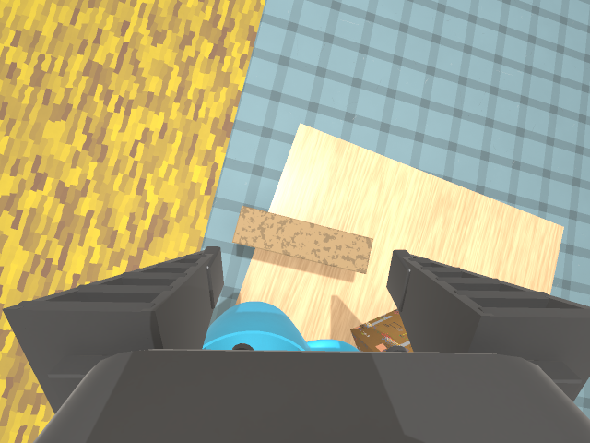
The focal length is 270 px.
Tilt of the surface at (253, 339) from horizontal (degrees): 0
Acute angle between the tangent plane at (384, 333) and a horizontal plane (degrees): 90
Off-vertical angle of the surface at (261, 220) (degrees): 90
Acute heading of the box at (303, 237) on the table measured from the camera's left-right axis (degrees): 13
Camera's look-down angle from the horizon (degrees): 81
